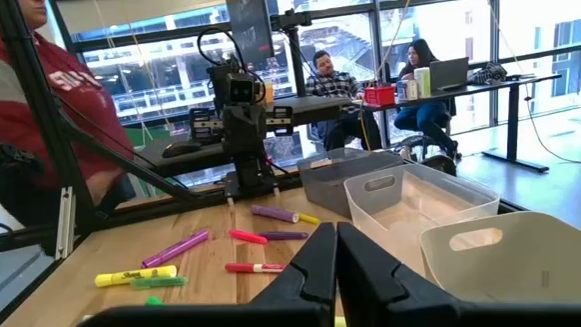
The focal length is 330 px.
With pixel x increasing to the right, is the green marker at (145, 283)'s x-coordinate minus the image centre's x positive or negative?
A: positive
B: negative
B
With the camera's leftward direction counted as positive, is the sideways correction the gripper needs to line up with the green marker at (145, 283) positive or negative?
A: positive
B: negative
A
